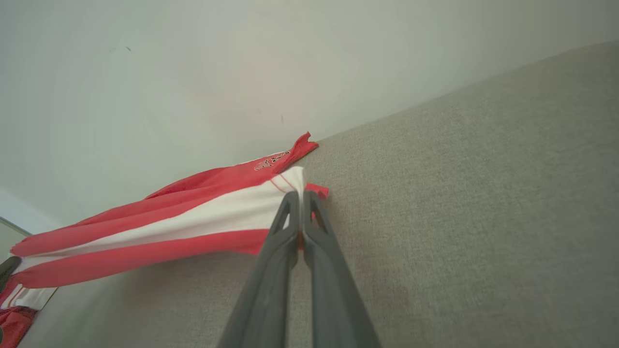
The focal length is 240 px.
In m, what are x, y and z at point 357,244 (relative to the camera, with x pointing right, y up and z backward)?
(0.040, -0.045, -0.206)

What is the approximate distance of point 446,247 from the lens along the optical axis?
0.549ft

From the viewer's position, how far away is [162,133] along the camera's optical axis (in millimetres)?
520

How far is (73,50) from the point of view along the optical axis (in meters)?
0.426

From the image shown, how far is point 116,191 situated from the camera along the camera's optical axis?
672mm

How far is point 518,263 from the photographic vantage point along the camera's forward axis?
0.139 meters

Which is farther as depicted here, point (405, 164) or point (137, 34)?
point (137, 34)

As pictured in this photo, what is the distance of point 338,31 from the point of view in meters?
0.357

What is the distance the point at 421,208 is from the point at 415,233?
0.083 ft

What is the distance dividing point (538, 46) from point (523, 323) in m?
0.417

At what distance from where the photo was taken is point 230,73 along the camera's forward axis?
0.419 meters

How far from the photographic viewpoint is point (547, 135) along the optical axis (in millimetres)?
198

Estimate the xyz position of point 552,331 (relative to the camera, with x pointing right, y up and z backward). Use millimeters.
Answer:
(121, -70, -111)

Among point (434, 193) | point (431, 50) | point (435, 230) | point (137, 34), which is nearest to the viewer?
point (435, 230)

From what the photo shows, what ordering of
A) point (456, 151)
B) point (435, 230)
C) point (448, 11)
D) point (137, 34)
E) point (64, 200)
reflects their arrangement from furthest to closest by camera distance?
point (64, 200), point (137, 34), point (448, 11), point (456, 151), point (435, 230)

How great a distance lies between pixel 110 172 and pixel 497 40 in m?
0.888

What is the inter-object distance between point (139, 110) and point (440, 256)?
23.81 inches

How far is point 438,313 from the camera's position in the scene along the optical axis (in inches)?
5.52

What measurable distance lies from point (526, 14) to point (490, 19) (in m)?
0.048

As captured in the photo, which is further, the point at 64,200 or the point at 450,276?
the point at 64,200

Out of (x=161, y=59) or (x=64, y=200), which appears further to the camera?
(x=64, y=200)

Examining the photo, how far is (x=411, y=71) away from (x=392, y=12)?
90 mm

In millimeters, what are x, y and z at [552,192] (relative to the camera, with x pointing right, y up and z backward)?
(171, 0, -161)
